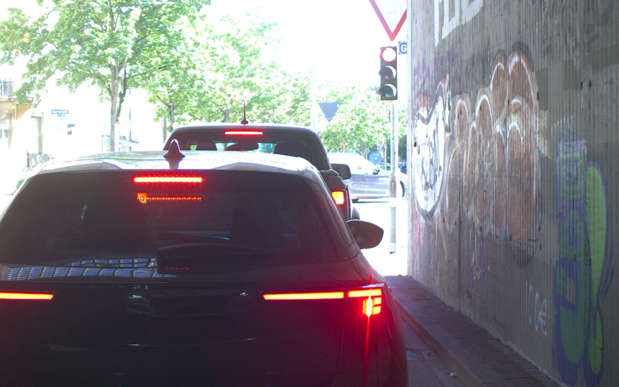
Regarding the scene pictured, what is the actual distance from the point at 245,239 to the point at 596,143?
10.9 ft

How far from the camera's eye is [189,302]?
13.8ft

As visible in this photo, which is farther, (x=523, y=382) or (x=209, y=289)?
(x=523, y=382)

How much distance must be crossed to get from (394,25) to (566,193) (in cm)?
1180

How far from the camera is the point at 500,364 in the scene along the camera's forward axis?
9164 mm

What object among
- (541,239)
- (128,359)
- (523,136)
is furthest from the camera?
(523,136)

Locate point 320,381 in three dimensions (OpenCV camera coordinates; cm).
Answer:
(4, 64, 444)

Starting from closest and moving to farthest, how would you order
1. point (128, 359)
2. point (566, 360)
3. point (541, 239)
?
point (128, 359)
point (566, 360)
point (541, 239)

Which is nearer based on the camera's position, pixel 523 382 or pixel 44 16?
pixel 523 382

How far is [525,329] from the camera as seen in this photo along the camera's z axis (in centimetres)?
939

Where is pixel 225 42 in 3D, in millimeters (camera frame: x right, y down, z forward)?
(-4328, -7715, 66950)

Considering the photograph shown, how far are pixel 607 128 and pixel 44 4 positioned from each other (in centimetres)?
6168

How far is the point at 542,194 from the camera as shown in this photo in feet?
29.0

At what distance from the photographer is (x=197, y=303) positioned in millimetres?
4293

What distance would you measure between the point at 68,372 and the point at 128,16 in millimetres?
53709

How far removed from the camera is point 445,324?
11.4 metres

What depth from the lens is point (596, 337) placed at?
24.3ft

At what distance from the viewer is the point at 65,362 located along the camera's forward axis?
13.9ft

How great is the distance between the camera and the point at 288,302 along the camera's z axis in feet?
14.4

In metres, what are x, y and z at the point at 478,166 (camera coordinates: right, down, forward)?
(1.49, -0.24, 11.47)

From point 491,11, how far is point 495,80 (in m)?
0.59

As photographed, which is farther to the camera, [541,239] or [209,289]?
[541,239]

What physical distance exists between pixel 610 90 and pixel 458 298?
5719mm
